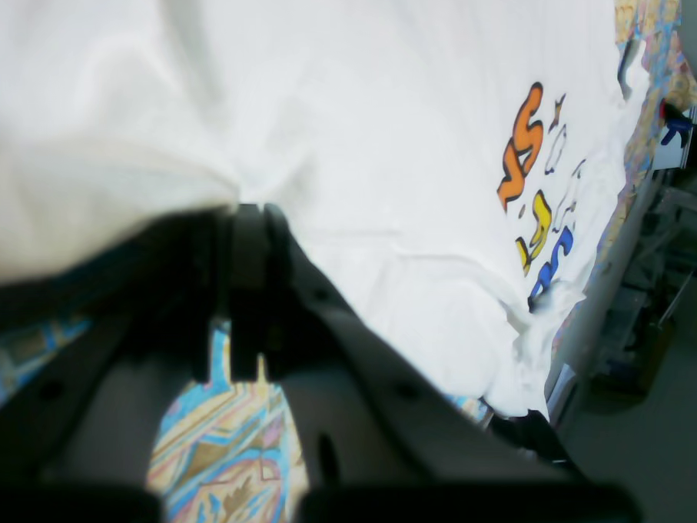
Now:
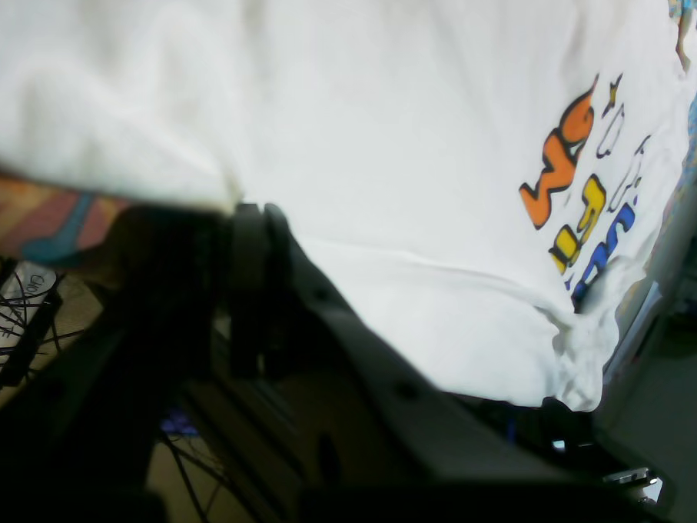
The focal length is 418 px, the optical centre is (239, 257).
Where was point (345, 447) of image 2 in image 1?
on the gripper
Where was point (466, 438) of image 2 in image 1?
on the gripper
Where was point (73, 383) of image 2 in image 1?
on the gripper
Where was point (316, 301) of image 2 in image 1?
on the gripper
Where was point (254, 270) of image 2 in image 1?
on the gripper
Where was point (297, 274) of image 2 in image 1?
on the gripper
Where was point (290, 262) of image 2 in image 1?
on the gripper
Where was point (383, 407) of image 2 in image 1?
on the gripper
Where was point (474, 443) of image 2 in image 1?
on the gripper
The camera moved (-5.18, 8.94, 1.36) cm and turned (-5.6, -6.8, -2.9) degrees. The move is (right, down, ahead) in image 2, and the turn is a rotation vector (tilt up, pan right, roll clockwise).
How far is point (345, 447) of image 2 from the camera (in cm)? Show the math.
Same point in image 1: it moves with the camera, so can't triangulate
Estimated depth ≈ 7.0 cm
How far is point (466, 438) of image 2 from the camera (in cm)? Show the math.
Same point in image 1: it moves with the camera, so can't triangulate
Estimated depth ≈ 5.7 cm
